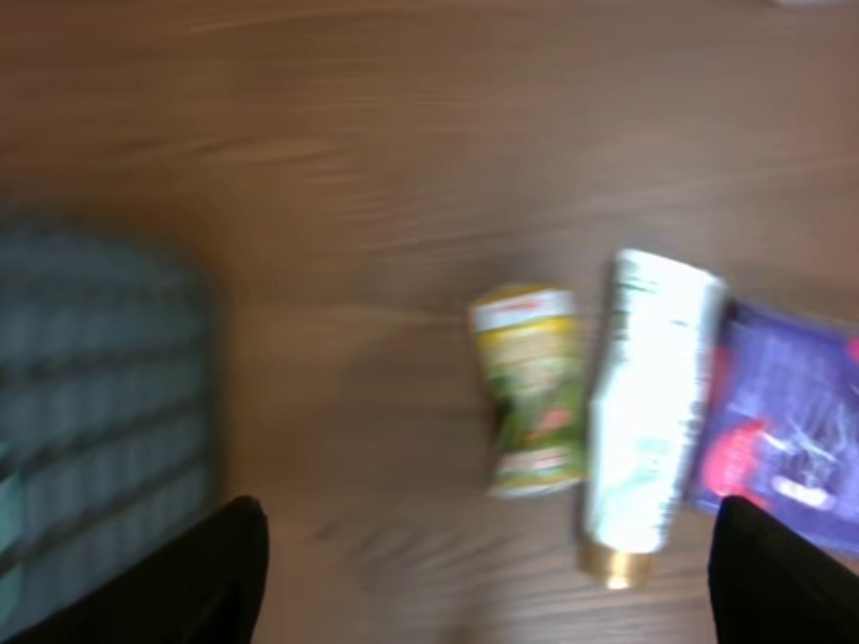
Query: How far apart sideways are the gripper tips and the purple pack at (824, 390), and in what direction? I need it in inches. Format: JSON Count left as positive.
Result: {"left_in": -8.0}
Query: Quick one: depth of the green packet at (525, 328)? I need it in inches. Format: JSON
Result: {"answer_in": 14.5}
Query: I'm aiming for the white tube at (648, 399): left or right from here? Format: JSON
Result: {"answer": "right"}
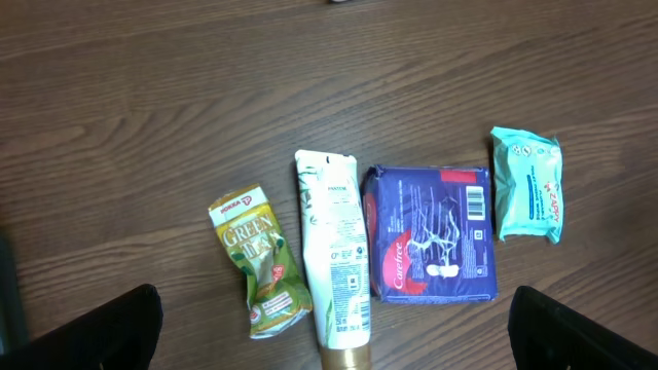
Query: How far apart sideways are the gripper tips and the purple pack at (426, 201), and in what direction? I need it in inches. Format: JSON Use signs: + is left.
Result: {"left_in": -3.6}
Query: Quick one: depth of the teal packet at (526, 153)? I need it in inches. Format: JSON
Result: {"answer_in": 14.5}
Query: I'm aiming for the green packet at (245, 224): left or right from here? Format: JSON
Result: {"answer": "left"}
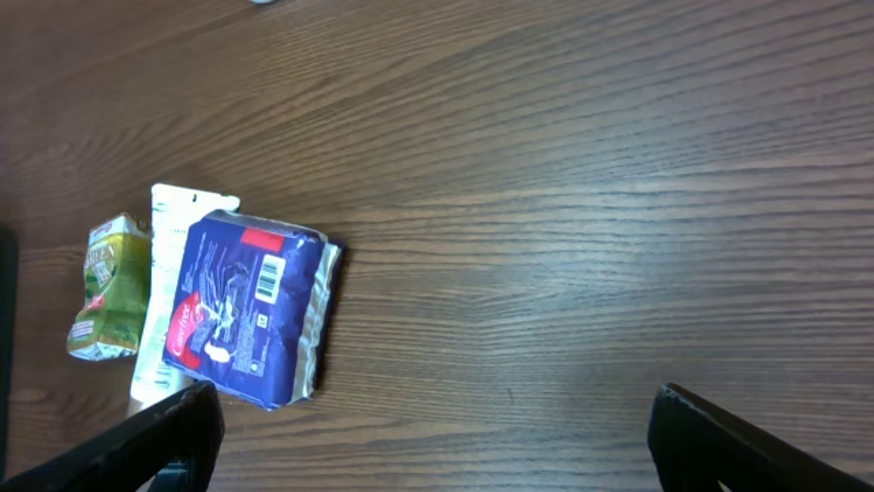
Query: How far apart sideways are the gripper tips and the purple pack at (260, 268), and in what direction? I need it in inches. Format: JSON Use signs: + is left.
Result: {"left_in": 5.0}
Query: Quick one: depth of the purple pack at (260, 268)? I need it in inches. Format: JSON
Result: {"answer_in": 12.6}
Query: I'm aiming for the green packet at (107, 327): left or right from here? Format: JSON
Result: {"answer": "left"}
